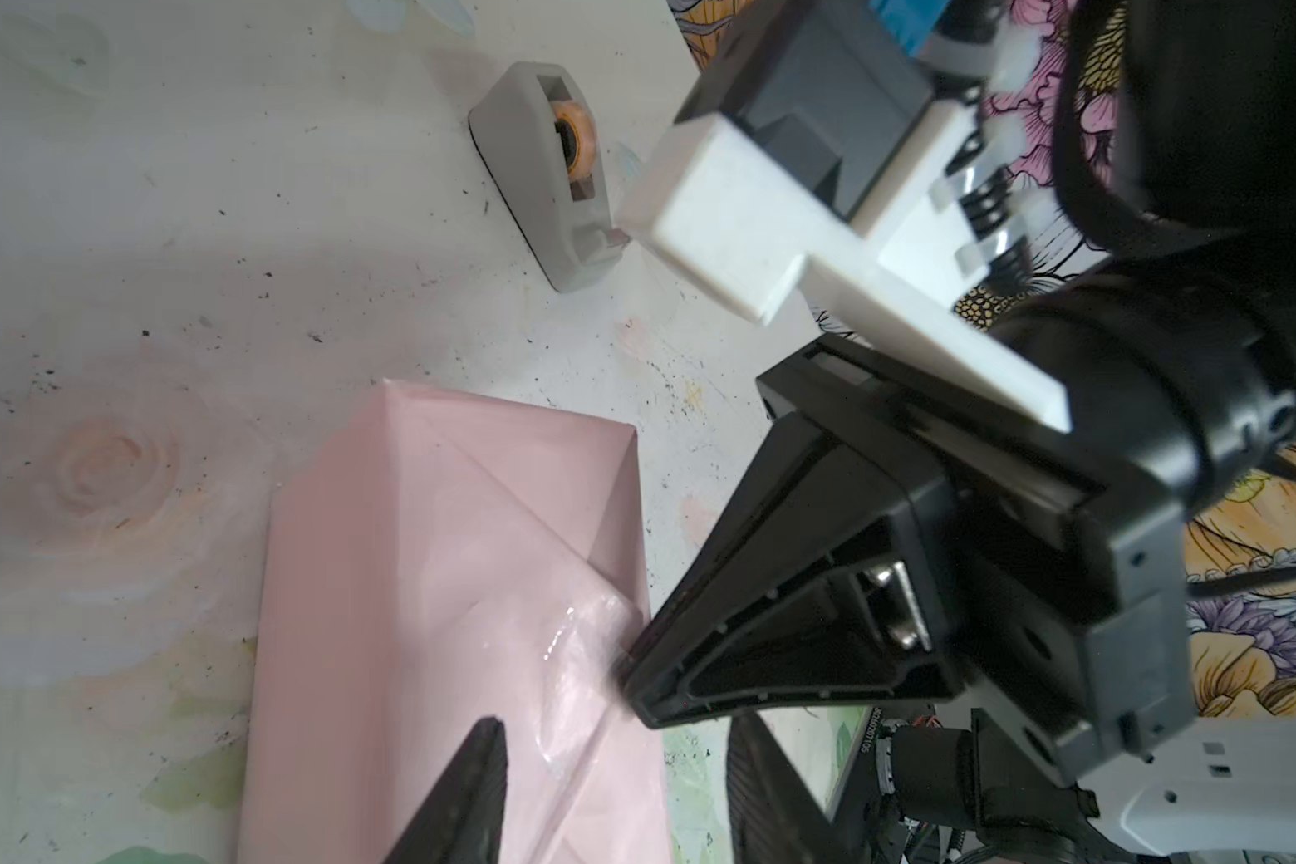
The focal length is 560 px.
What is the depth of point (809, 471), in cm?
13.1
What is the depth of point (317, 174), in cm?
27.3
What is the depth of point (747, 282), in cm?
9.6
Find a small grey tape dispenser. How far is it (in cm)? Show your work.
Position in the image: (542, 184)
Endpoints: (504, 200), (599, 148)
Size in the image = √((599 − 504)² + (200 − 148)²) = 108 px
Actual size ≈ 6.5 cm
Distance from the camera = focal length × actual size / size in the image = 560 × 6.5 / 108 = 33.7 cm
